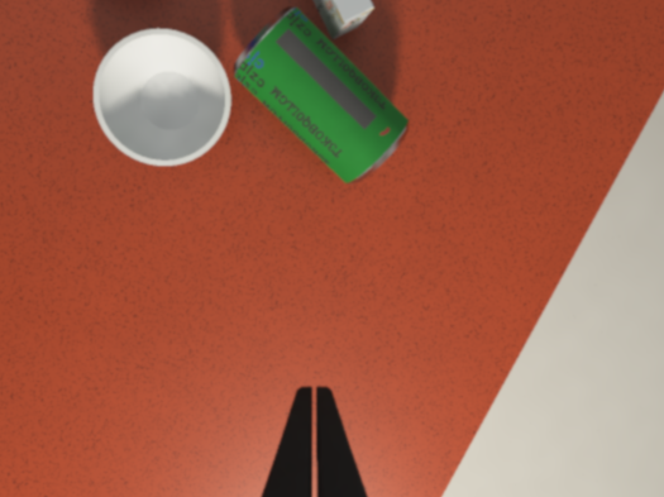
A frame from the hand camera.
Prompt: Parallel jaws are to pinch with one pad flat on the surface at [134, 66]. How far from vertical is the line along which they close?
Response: 49 deg

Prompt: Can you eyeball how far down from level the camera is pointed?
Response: 76 deg

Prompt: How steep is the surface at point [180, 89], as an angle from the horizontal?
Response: 0 deg

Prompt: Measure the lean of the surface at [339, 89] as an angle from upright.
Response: 74 deg

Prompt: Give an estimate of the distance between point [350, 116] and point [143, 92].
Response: 16 centimetres

